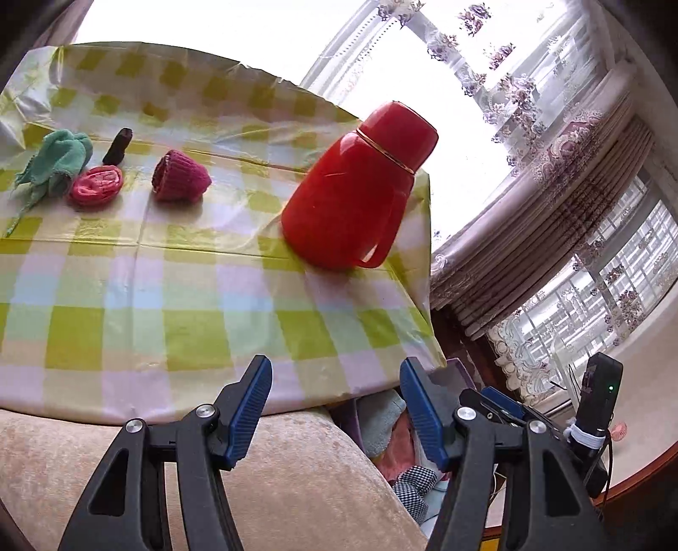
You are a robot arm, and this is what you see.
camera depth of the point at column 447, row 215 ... 126 centimeters
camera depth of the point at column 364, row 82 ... 54 centimeters
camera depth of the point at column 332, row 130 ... 54 centimeters
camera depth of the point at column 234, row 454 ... 6 centimeters
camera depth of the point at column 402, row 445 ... 34 centimeters
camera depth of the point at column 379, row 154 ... 26 centimeters
